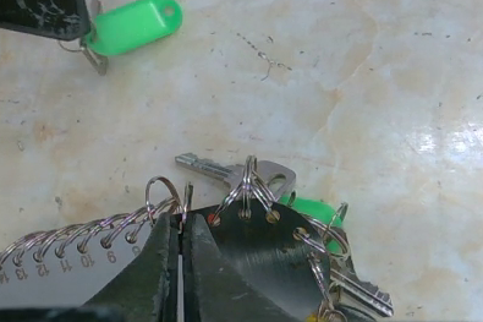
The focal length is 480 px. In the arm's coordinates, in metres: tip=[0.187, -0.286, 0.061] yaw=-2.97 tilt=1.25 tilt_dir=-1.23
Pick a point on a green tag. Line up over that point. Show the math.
Green tag: at (152, 17)
Going straight down, the gripper lands at: (238, 250)
Gap right in the image ≈ -0.029 m
Gap up in the image ≈ 0.103 m
Image right, in the arm's axes = (cos(yaw), sin(yaw)) = (cos(-2.97), sin(-2.97)) = (-0.985, -0.171)
Image up, in the arm's axes = (-sin(yaw), cos(yaw)) = (0.171, -0.985)
Move = gap right × image right + gap up × image up = -0.029 × (-0.985, -0.171) + 0.103 × (0.171, -0.985) = (0.046, -0.096) m
New position = tip + move = (0.187, -0.286) + (0.046, -0.096) = (0.233, -0.382) m
Length of the move = √(0.046² + (-0.096)²) = 0.106 m
Lined up already (within 0.02 m)? 0.106 ≥ 0.02, so no
